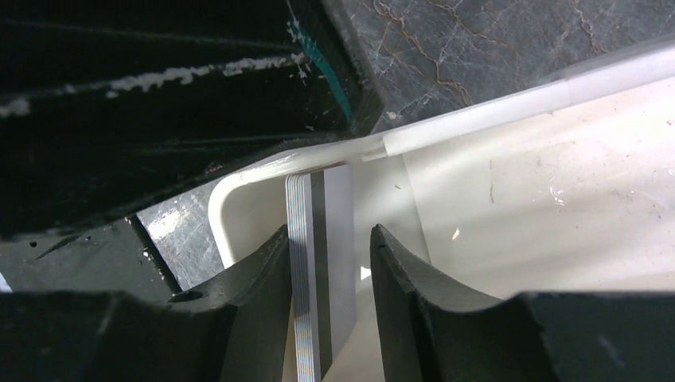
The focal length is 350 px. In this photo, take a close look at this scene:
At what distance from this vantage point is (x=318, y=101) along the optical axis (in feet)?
0.25

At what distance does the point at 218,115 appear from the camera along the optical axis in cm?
6.1

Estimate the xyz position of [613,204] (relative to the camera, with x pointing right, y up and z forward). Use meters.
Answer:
(0.121, -0.005, 0.149)

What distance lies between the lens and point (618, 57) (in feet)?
0.46

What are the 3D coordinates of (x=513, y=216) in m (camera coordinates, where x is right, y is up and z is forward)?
(0.082, -0.011, 0.159)

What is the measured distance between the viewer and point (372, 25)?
0.16 meters

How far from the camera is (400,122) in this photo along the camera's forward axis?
0.539 ft

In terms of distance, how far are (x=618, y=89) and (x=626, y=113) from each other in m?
0.07

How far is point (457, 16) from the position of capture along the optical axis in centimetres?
15.1

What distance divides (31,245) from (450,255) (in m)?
0.27

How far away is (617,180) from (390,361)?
13.0 centimetres

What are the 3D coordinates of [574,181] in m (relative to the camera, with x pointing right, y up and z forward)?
(0.105, 0.005, 0.151)

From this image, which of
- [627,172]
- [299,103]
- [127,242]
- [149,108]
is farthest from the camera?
[127,242]

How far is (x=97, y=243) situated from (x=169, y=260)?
52 mm

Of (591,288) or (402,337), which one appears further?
(591,288)

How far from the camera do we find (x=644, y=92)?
0.14 metres

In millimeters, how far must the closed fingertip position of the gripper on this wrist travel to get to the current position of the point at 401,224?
41

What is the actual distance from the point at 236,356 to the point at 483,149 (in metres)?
0.14

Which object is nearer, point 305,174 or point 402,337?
point 402,337

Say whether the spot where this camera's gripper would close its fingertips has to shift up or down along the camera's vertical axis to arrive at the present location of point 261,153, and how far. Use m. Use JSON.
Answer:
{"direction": "up", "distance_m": 0.025}

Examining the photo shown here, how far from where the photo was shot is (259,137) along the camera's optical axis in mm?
72

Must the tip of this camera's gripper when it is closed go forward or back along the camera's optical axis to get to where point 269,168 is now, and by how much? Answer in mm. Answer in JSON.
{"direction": "back", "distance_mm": 30}

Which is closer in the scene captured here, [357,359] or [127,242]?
[357,359]

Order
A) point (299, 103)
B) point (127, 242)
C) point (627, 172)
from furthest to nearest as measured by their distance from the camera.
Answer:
1. point (127, 242)
2. point (627, 172)
3. point (299, 103)

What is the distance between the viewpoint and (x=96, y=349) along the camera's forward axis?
0.03m

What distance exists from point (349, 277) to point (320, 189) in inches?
2.35

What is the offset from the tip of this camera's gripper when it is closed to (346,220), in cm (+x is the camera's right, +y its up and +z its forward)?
(0.7, 0.3, 1.5)
